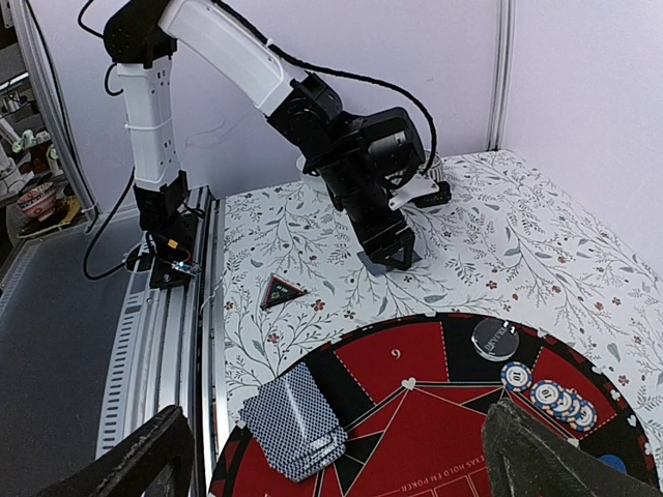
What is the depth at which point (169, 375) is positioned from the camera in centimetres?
39.5

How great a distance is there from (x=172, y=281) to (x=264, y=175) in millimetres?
355

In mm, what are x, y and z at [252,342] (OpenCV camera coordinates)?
(-103, 122, 432)

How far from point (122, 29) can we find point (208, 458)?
1.599 ft

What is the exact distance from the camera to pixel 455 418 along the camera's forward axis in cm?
32.7

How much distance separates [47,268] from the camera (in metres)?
0.585

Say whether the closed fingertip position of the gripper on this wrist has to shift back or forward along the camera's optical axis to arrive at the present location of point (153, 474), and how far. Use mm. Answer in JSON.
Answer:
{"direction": "back", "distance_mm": 22}

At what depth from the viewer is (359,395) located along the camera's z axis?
0.364 metres

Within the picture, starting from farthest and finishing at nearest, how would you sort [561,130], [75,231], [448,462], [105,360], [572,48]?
1. [75,231]
2. [561,130]
3. [572,48]
4. [105,360]
5. [448,462]

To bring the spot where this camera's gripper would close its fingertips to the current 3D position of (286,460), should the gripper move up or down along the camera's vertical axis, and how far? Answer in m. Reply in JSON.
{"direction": "down", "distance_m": 0.151}

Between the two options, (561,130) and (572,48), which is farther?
(561,130)

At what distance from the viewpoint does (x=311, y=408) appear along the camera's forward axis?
330mm

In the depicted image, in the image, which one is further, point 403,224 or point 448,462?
point 403,224

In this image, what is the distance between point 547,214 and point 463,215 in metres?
0.175

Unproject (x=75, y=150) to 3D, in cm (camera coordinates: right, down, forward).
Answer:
(-56.8, -21.1, 61.5)

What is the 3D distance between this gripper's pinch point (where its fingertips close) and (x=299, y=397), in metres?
0.273

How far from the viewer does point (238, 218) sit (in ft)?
2.134

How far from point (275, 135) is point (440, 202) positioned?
0.428 m

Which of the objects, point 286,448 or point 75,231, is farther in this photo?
point 75,231

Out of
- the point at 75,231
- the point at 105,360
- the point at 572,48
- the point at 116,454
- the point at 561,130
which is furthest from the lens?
the point at 75,231

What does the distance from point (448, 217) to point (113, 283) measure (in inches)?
23.66

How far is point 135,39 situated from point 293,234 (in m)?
0.394

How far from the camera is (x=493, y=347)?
1.253ft

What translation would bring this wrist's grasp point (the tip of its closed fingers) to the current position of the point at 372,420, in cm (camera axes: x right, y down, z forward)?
(4.0, 13.0, 24.5)

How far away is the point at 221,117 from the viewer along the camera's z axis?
2.239 ft

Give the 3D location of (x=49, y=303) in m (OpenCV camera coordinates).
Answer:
(-0.527, 0.106, 0.503)

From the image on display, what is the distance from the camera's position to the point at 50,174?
3.088 feet
